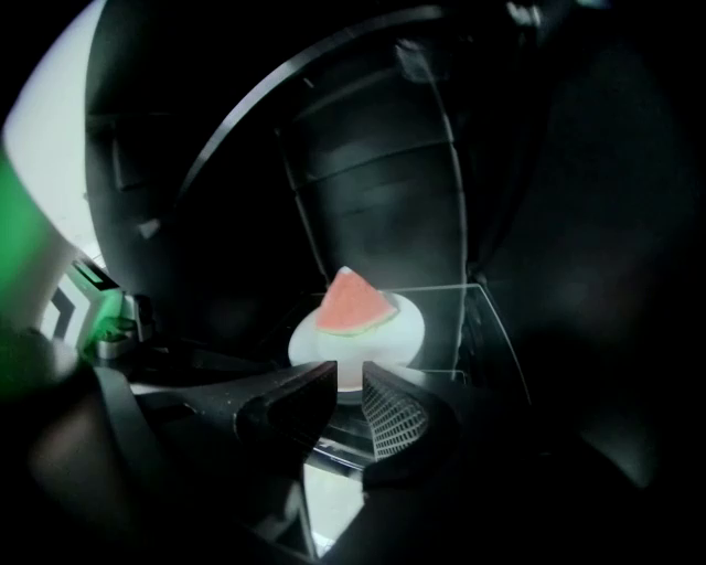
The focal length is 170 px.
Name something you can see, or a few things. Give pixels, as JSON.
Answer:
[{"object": "plate", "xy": [408, 328]}]

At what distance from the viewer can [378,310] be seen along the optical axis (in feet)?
0.63

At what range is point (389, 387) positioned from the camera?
7.5cm

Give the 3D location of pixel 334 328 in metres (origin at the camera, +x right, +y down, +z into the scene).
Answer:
(-0.022, 0.055, 0.189)

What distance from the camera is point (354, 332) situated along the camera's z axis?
189 millimetres

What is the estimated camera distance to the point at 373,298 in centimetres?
19.0

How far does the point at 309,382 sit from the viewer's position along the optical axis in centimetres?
7.3

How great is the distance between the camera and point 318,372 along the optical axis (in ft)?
0.27

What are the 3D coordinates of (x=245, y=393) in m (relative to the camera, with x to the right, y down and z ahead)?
(-0.040, 0.042, 0.049)

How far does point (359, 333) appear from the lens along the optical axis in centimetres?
19.1

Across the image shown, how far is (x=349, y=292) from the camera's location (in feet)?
0.61

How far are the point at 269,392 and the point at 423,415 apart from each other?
6.4 cm
